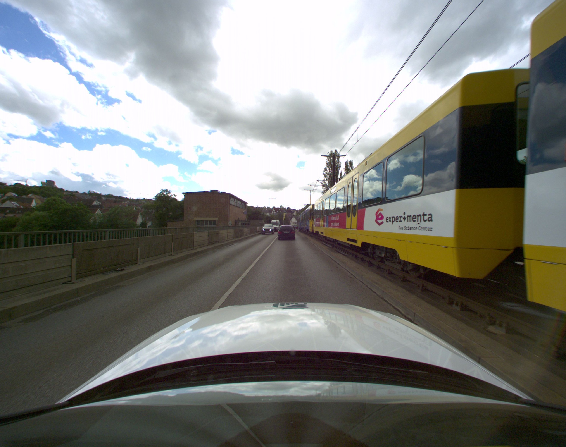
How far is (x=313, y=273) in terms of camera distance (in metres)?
6.74

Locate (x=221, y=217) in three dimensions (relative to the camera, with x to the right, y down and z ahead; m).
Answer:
(-15.65, -1.15, 50.98)

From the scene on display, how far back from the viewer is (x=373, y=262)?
7370 mm

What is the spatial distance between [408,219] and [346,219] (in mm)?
4592

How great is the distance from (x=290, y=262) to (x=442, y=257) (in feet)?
18.3

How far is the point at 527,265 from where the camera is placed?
217 cm

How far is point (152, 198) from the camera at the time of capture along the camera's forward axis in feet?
245

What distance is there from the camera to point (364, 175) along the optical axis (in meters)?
7.57

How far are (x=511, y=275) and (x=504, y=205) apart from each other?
2.51ft

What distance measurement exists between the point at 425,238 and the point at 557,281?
1848mm

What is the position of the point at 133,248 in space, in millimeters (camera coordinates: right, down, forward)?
(-5009, 847, 6913)

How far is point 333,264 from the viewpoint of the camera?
8017 mm

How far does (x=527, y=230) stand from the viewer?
2.16 m

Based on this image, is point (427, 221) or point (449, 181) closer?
point (449, 181)

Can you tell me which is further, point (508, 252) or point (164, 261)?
point (164, 261)

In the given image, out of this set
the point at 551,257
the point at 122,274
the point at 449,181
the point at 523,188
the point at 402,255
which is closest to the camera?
the point at 551,257

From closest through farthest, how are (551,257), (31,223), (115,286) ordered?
(551,257) < (115,286) < (31,223)

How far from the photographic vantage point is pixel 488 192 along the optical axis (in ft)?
8.55

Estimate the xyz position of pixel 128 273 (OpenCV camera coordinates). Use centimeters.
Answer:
(-458, 147, 611)

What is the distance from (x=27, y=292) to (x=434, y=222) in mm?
7647

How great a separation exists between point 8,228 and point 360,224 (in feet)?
397

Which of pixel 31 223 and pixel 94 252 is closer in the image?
pixel 94 252

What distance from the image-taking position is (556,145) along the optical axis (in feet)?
6.34
